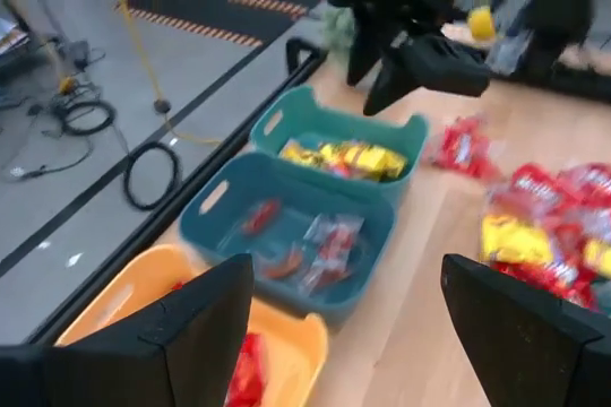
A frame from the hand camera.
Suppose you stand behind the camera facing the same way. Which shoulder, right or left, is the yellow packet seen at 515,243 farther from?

Left

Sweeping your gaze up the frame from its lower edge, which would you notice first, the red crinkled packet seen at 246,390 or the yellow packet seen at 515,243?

The red crinkled packet

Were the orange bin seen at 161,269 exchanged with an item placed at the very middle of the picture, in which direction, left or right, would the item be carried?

Left

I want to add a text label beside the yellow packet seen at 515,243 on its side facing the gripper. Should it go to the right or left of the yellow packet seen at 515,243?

Left

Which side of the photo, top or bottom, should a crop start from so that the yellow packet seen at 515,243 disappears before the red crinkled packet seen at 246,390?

Top

